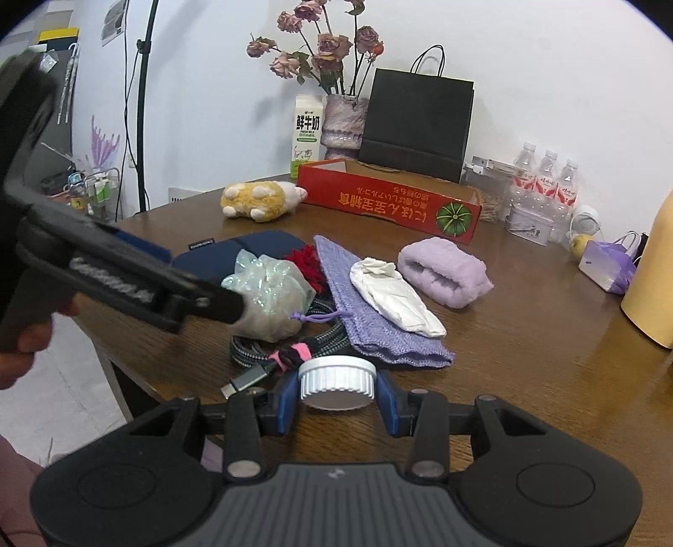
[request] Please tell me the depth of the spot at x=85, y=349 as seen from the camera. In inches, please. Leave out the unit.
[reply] 44.7
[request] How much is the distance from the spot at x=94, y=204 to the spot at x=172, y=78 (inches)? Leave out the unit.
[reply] 32.7
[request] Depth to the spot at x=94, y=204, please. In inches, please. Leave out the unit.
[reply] 50.9
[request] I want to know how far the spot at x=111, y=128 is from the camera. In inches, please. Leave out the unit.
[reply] 50.9
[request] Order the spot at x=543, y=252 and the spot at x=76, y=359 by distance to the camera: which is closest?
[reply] spot at x=543, y=252
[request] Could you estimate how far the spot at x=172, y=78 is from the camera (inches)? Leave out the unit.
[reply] 38.4
